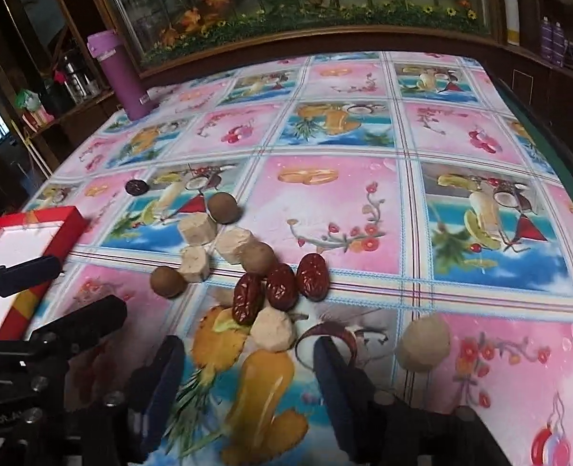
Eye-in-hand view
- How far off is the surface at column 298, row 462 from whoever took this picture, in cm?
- I'd say 10 centimetres.
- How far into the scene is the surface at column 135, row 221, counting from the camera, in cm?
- Around 26 centimetres.
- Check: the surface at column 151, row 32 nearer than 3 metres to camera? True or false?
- True.
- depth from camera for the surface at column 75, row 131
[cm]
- Roughly 134 centimetres.
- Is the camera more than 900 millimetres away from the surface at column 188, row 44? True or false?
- True.
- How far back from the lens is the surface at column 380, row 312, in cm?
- Close to 15 centimetres.
